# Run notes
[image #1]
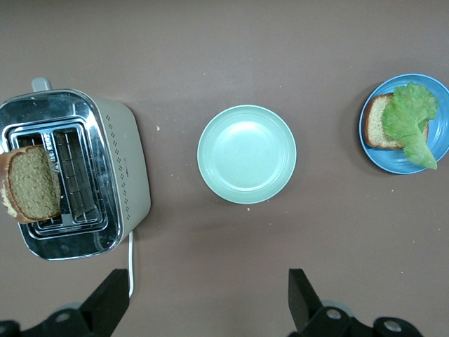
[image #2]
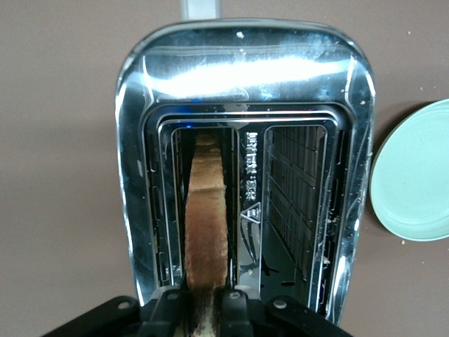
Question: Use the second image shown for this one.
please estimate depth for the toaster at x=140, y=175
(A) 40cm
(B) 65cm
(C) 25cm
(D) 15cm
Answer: D

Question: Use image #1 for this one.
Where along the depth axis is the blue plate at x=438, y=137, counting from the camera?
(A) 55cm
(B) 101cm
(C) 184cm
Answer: A

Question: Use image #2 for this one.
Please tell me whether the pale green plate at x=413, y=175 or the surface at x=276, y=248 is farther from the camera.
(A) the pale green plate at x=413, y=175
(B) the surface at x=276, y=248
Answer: A

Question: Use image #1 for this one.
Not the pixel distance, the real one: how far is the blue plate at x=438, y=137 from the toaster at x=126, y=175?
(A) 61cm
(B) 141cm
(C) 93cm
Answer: A

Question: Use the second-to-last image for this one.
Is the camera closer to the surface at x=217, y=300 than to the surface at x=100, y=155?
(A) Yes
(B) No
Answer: B

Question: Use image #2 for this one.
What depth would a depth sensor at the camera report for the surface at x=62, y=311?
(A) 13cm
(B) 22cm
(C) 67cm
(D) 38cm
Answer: D

